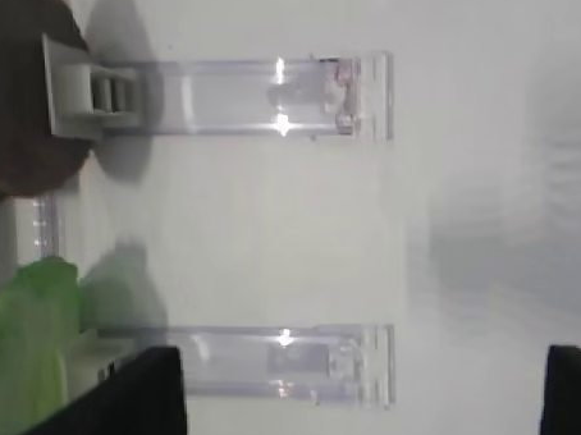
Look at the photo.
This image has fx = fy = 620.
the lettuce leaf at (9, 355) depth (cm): 24.1
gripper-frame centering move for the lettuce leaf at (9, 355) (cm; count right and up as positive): [-13.5, -5.5]
